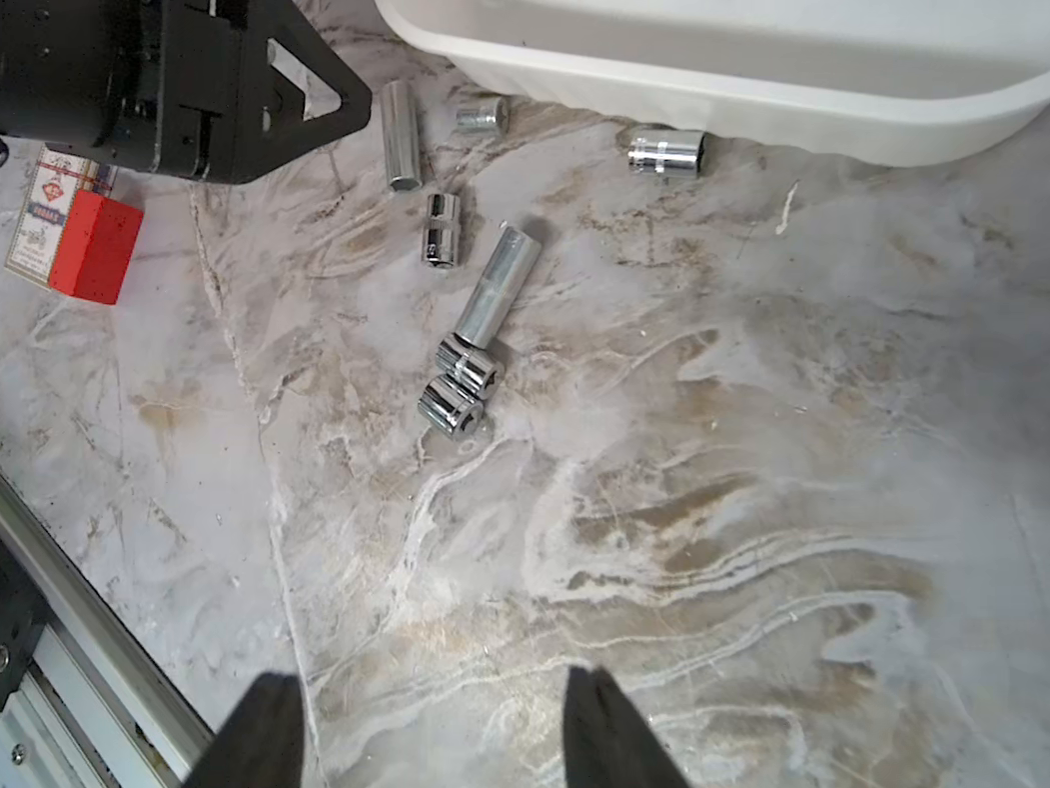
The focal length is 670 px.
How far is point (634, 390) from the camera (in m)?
0.260
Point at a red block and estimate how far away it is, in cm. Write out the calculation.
Position in the image: (100, 236)
Edges: (80, 298), (110, 200)
Span in pixels = sqrt((110 - 80)**2 + (298 - 200)**2) = 102 px
Actual span ~ 5.8 cm
Depth = focal length * actual span / span in pixels = 670 * 5.8 / 102 = 38.1 cm
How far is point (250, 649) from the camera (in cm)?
32.7
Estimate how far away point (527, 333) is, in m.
0.285
